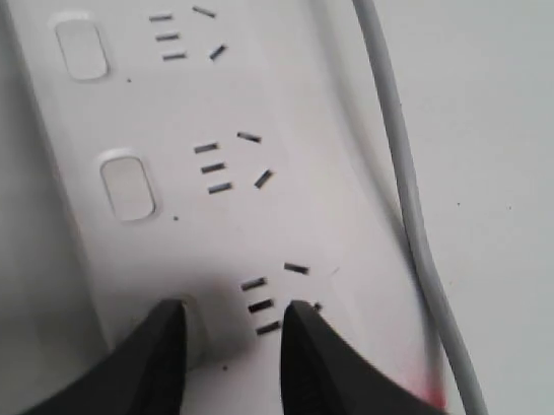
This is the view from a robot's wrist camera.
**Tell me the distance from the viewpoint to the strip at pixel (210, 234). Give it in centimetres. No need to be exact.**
about 14 centimetres

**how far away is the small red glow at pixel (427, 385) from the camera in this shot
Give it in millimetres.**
about 186 millimetres

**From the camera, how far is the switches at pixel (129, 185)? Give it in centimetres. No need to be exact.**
about 14 centimetres

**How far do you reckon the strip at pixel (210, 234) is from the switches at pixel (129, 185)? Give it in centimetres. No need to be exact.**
about 3 centimetres

